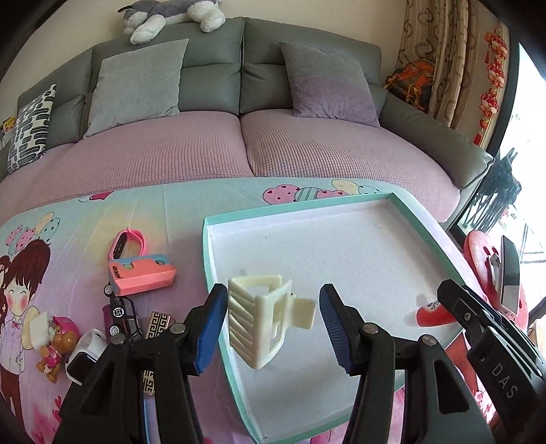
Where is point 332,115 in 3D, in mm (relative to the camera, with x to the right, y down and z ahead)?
(228, -452, 681)

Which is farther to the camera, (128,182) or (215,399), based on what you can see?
(128,182)

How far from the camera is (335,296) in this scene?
0.10 meters

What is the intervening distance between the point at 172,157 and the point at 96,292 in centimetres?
32.0

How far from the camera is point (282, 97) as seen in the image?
0.72 meters

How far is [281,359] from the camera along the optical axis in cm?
16.0

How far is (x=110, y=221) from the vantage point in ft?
0.80

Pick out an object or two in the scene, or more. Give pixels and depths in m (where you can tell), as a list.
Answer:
- teal-rimmed white tray [207,260]: 0.193 m
- pink block [143,272]: 0.170 m
- dark toy car [123,314]: 0.144 m
- white smartwatch [85,354]
- pink wristband [126,243]: 0.224 m
- gold-patterned bar [158,324]: 0.157 m

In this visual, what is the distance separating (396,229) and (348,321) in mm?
262

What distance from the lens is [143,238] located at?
21.8 cm

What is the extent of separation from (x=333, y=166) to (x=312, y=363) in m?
0.40

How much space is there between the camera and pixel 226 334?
154mm

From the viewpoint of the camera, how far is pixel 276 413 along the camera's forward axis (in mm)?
126

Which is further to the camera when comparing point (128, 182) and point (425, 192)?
point (425, 192)

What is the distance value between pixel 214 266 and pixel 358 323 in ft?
0.56

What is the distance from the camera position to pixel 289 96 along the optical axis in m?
0.72

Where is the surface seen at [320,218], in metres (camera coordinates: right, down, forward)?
(0.067, -0.023, 0.282)

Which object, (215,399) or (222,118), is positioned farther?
(222,118)
